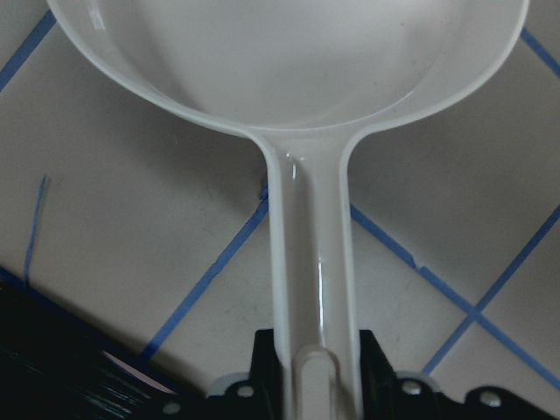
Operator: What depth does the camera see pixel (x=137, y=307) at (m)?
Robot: 0.369 metres
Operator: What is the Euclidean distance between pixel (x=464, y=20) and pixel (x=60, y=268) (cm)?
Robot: 35.8 centimetres
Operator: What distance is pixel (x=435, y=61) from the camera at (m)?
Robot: 0.223 metres
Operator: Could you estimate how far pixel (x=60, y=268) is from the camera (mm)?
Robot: 355 millimetres
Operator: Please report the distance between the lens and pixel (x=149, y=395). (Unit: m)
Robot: 0.368 metres
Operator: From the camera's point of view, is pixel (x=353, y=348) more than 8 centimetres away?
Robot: yes
